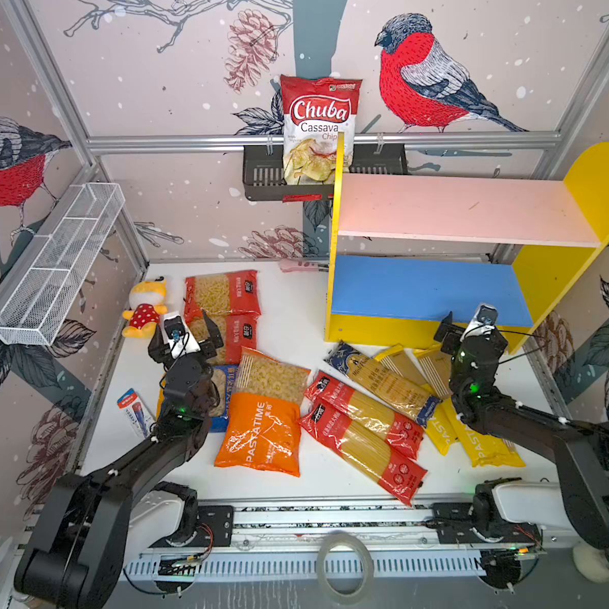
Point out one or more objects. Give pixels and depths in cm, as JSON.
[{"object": "clear tape roll", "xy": [341, 536], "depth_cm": 73.8}]
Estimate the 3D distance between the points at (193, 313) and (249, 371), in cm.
27.3
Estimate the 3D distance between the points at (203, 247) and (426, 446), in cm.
88.5
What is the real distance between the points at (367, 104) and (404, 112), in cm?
10.0
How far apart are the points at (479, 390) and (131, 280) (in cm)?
108.4
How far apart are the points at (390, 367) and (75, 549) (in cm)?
73.2
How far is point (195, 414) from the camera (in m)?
0.658
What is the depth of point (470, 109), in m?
0.917
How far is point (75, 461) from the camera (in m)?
0.886
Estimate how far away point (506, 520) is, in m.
0.625
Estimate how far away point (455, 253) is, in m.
1.275
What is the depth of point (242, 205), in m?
1.130
